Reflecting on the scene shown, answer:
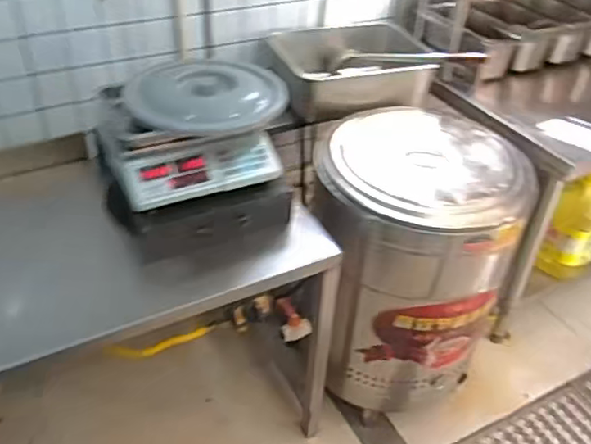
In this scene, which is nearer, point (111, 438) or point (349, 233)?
point (349, 233)

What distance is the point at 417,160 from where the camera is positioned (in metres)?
1.423

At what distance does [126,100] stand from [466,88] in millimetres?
998

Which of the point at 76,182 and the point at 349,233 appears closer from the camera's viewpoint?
the point at 349,233

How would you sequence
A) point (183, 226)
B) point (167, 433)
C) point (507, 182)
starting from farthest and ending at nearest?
1. point (167, 433)
2. point (507, 182)
3. point (183, 226)

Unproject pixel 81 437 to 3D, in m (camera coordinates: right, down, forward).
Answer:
(-0.597, 0.601, 1.649)

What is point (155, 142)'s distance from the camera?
1.262m

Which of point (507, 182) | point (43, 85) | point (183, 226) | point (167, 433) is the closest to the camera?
point (183, 226)

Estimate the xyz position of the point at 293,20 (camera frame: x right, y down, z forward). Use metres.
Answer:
(-0.006, -0.596, 1.755)

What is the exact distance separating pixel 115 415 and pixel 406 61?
52.59 inches

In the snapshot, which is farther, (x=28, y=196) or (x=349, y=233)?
(x=28, y=196)

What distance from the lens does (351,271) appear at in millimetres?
1466

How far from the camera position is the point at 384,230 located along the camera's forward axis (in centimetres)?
138.3

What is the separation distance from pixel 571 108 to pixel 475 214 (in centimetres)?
99.2

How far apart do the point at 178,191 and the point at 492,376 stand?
4.750ft

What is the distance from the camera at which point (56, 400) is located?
166.5cm

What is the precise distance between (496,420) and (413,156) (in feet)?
2.984

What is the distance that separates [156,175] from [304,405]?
822 mm

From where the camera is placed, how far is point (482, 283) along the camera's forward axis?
149.4cm

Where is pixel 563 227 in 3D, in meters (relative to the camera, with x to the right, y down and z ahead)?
(0.849, 0.017, 1.875)

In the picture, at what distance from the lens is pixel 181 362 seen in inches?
72.15

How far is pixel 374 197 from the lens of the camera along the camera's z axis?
1.336 meters

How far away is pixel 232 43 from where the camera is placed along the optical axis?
1653 mm
